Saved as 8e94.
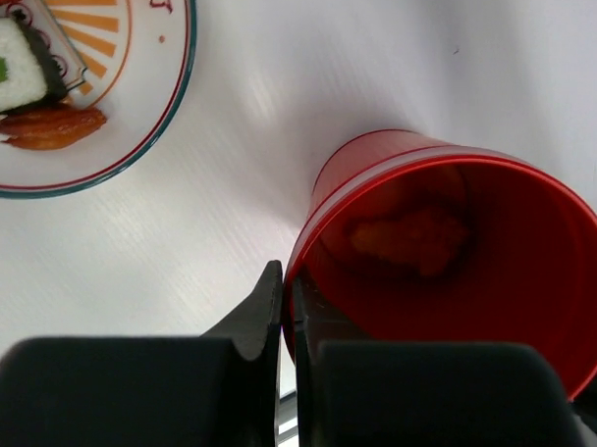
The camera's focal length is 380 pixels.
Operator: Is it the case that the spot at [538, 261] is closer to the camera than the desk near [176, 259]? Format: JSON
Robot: {"value": true}
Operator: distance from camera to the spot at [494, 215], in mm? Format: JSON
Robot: {"value_mm": 187}
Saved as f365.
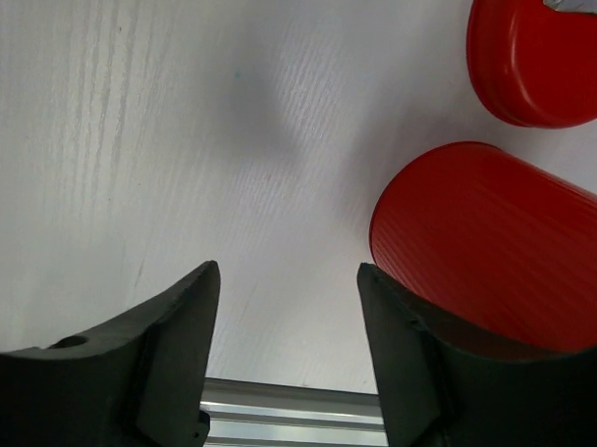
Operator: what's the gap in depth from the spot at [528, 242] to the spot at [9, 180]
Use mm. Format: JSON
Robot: {"value_mm": 38}
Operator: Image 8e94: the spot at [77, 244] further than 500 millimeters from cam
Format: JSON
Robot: {"value": false}
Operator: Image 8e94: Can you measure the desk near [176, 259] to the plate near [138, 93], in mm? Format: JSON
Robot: {"value_mm": 112}
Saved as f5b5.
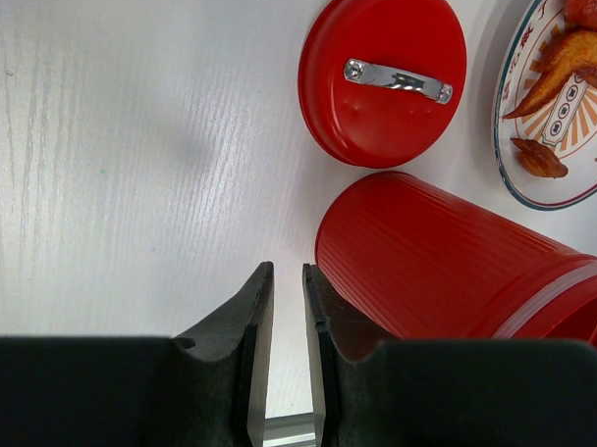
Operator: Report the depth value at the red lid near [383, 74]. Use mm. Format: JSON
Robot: {"value_mm": 210}
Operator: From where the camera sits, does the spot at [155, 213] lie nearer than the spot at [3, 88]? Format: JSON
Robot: {"value": false}
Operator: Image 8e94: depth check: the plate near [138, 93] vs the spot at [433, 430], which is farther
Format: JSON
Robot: {"value": "plate near [138, 93]"}
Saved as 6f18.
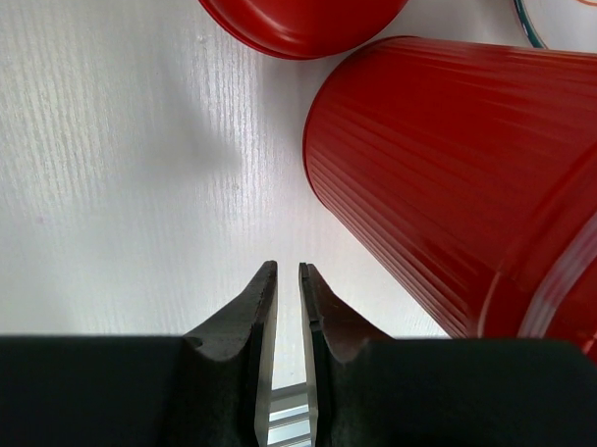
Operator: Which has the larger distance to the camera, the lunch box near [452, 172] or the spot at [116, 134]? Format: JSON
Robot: {"value": "spot at [116, 134]"}
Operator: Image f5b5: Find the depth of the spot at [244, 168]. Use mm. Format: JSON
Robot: {"value_mm": 231}
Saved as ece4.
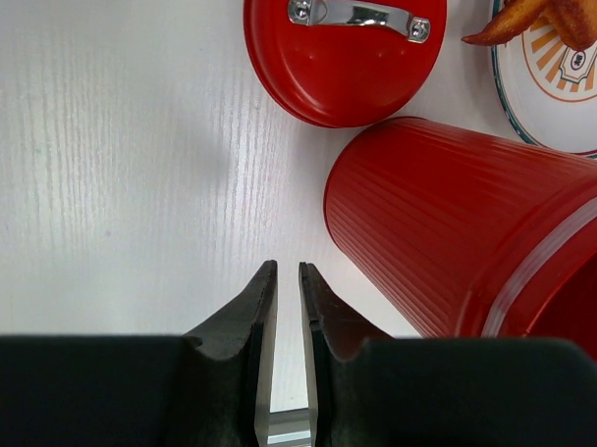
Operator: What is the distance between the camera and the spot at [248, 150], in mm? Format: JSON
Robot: {"value_mm": 218}
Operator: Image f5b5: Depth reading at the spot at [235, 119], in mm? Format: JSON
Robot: {"value_mm": 217}
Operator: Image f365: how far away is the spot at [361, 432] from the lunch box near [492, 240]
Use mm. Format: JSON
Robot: {"value_mm": 254}
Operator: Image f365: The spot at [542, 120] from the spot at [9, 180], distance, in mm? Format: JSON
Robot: {"value_mm": 268}
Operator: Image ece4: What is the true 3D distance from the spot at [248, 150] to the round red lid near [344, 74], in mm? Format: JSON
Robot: {"value_mm": 66}
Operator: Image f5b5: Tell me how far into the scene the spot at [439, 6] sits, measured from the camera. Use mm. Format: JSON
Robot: {"value_mm": 215}
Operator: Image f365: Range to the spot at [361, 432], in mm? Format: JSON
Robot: {"value_mm": 332}
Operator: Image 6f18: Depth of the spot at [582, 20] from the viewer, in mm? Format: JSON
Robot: {"value_mm": 214}
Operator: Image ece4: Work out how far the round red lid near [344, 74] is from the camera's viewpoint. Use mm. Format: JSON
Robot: {"value_mm": 195}
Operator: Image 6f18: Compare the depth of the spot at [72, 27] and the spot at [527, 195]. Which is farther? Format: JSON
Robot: {"value": "spot at [72, 27]"}
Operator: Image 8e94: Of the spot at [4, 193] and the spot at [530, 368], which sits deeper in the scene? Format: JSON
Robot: {"value": "spot at [4, 193]"}
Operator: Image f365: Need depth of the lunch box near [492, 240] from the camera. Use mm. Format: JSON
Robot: {"value_mm": 149}
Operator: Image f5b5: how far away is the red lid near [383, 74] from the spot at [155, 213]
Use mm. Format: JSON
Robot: {"value_mm": 151}
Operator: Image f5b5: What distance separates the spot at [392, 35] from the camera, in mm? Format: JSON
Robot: {"value_mm": 209}
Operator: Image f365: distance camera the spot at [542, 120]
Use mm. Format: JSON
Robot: {"value_mm": 200}
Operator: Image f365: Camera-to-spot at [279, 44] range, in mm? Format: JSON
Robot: {"value_mm": 174}
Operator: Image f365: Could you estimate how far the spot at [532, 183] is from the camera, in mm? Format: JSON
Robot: {"value_mm": 164}
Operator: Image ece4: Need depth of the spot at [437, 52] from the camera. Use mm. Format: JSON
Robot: {"value_mm": 209}
